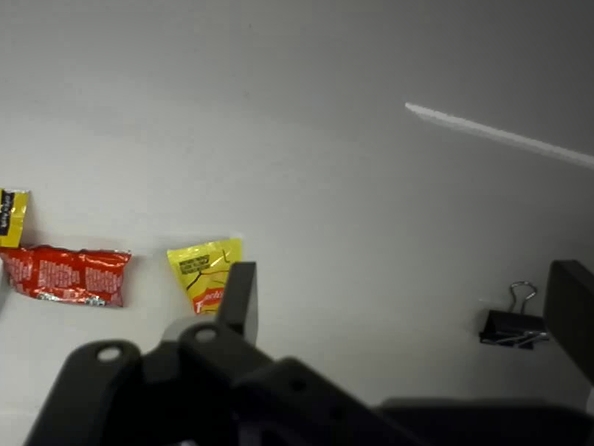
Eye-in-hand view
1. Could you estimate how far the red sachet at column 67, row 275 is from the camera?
0.279 metres
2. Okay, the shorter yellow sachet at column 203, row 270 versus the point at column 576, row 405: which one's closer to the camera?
the shorter yellow sachet at column 203, row 270
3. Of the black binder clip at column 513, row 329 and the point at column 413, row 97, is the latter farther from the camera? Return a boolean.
false
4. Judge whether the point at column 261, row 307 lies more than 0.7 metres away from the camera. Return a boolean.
false
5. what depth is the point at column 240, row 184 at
0.276 metres
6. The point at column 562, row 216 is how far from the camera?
0.292 metres
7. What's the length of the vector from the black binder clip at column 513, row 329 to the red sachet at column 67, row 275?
0.244 metres
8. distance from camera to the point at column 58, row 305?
0.297 metres
